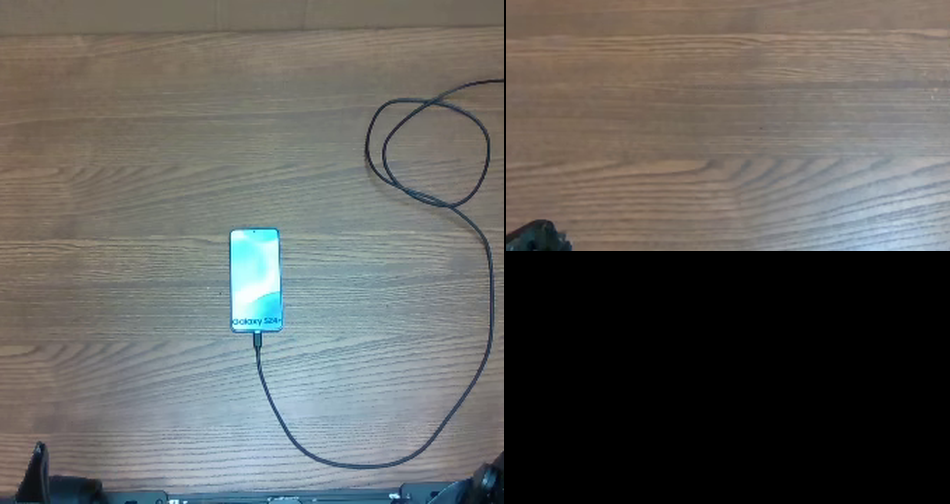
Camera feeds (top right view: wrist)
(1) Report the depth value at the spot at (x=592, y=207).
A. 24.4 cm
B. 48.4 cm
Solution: B.
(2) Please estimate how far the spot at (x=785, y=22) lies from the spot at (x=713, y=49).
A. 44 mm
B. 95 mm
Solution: B.
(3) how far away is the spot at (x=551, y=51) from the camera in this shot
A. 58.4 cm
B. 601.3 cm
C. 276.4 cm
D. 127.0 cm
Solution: A.
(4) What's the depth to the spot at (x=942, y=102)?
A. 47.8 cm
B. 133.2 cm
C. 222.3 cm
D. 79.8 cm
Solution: A.
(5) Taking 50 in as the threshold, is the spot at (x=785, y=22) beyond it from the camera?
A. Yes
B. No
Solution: B.
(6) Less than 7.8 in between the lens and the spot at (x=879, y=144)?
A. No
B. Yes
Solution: A.
